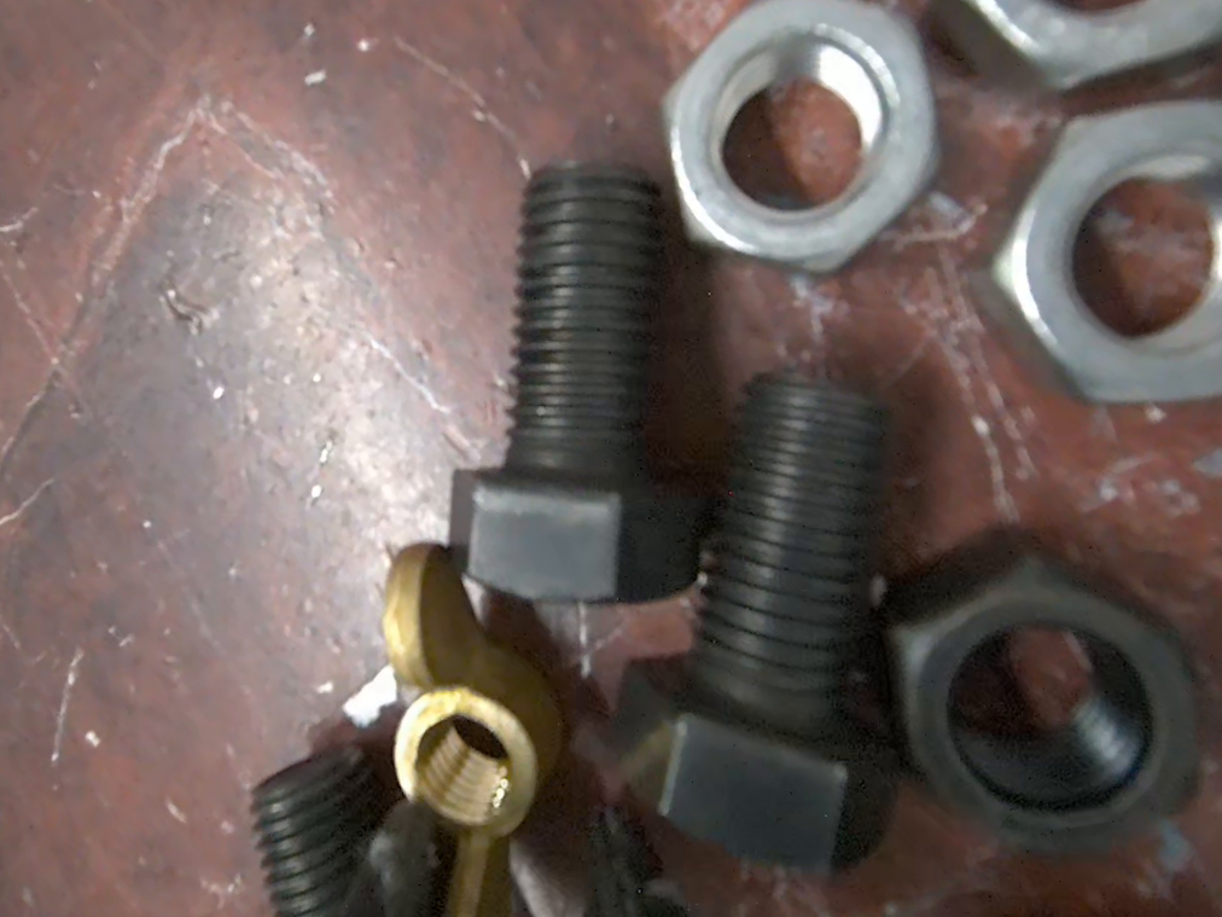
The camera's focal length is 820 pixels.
After a left-right flip of the image, is the short black threaded bolt seen at (791, 555) to the right or left of the black nut seen at (1074, 785)?
Answer:
Right.
Looking at this photo, which side of the black nut seen at (1074, 785) holds the short black threaded bolt seen at (791, 555), left or right?
Answer:
Left.
